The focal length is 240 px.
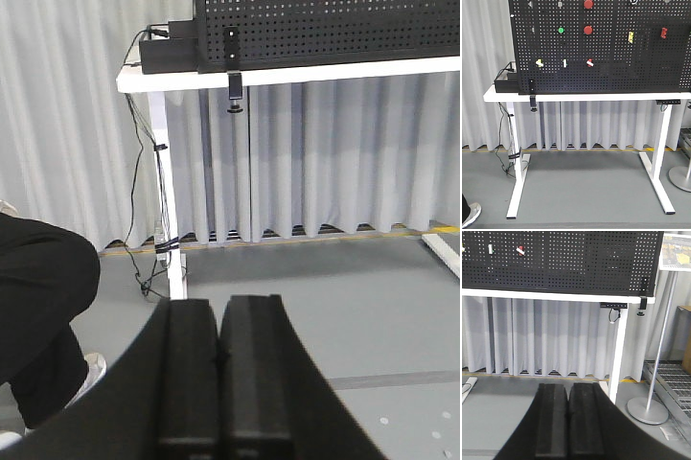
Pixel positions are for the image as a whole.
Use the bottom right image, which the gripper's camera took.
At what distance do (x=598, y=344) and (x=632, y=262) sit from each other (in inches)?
37.57

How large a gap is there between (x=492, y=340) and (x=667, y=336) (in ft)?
4.914

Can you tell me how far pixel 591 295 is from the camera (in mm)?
1105

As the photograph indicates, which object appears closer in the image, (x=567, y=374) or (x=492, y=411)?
(x=492, y=411)

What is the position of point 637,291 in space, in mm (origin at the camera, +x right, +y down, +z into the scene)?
(288, -255, 1128)

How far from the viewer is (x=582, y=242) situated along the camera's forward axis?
40.15 inches

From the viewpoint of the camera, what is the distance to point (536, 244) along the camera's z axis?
100.9cm

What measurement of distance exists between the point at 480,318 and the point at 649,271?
1.330m

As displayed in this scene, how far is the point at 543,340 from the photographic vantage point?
6.240ft

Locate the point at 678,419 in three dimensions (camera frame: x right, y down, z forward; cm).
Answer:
(63.7, 46.7, 154.3)

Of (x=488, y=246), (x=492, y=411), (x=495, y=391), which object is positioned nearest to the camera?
(x=488, y=246)

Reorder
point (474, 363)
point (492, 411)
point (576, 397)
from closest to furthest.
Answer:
1. point (576, 397)
2. point (492, 411)
3. point (474, 363)

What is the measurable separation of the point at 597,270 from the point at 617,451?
3.518ft

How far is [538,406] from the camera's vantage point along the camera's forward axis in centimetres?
9.3

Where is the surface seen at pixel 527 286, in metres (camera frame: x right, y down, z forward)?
(-0.225, -0.274, 1.073)

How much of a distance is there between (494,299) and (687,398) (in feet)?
4.912

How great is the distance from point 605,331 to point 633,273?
842 mm

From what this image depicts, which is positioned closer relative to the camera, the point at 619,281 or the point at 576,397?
the point at 576,397

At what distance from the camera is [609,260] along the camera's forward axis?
1058 mm

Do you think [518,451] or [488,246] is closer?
[518,451]

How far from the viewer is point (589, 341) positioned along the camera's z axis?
6.427 ft

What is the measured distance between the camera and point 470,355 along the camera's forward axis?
1929 mm

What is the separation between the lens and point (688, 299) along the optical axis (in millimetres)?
2029
